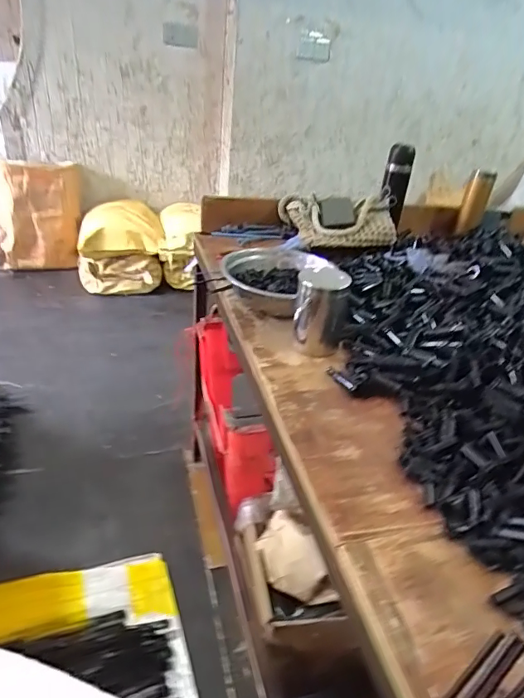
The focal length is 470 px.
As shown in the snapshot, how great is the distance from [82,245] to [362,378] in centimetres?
187.0

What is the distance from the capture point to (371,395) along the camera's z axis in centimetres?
65.4

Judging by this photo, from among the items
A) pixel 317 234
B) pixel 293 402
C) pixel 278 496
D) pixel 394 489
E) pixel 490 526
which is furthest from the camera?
pixel 317 234

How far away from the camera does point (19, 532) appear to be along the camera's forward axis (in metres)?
1.274

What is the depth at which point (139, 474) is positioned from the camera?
1.459 m

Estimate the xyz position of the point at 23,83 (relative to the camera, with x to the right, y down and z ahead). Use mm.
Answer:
(-1125, -1254, 2237)

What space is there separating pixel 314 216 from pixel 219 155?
1.662 metres

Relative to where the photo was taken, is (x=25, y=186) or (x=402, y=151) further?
(x=25, y=186)

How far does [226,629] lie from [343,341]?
80.5 cm

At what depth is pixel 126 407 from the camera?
1680 millimetres

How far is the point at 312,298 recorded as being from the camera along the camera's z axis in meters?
0.693

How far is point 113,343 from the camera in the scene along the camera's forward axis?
1.992 meters

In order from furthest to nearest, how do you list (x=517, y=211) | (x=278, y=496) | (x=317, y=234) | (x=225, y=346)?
(x=517, y=211), (x=225, y=346), (x=317, y=234), (x=278, y=496)

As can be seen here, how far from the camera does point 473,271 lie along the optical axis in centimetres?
90.7

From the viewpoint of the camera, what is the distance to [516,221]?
1329 mm

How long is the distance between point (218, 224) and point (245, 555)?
2.576ft

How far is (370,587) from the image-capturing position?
1.386 feet

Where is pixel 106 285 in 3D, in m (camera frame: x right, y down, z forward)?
(-0.758, -0.309, 2.312)

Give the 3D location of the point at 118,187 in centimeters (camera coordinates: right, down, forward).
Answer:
(-73.3, -82.7, 243.2)

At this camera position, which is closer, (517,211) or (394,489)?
(394,489)

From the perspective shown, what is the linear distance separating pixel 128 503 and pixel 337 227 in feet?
3.252

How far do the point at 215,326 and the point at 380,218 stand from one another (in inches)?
18.10

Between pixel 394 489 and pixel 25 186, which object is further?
pixel 25 186
